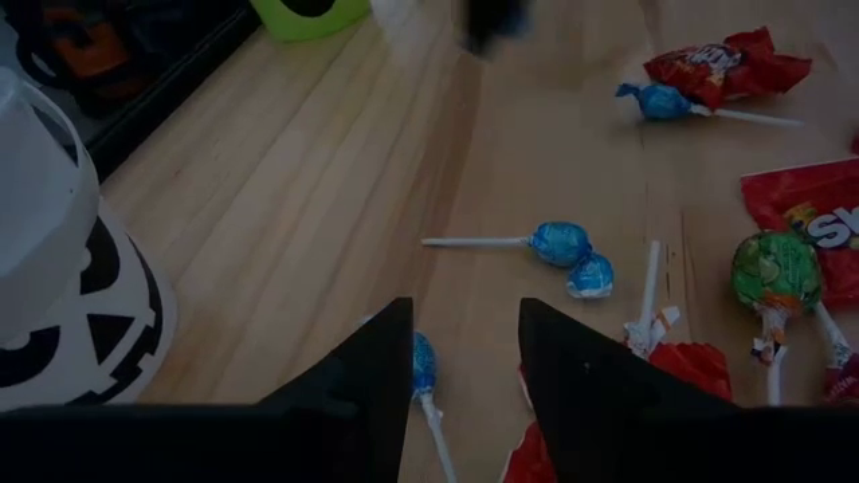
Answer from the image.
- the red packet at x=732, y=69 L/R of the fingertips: right
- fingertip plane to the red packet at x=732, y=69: 159 millimetres
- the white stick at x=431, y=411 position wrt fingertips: 11 millimetres to the left; 57 millimetres down; 34 millimetres forward
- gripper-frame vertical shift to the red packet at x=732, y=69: 66 millimetres up
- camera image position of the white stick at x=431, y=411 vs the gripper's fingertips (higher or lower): lower
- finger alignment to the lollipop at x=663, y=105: 117 millimetres to the right; 47 millimetres up
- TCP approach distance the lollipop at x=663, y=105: 154 millimetres
